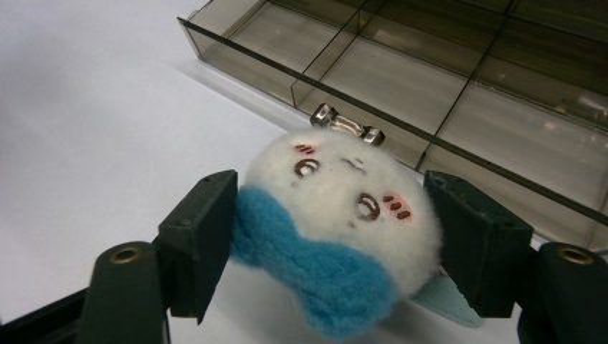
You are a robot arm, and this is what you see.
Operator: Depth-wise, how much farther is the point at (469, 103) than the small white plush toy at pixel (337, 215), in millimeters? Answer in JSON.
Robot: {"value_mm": 92}
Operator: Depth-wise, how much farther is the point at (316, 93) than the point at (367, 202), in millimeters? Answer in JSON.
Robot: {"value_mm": 74}
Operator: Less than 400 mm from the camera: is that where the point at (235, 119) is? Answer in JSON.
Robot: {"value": true}
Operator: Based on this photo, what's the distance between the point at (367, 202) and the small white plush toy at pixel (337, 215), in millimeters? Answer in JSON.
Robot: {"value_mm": 8}
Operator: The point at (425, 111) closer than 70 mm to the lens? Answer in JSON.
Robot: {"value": false}
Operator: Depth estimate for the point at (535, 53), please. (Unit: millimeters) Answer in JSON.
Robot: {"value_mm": 170}
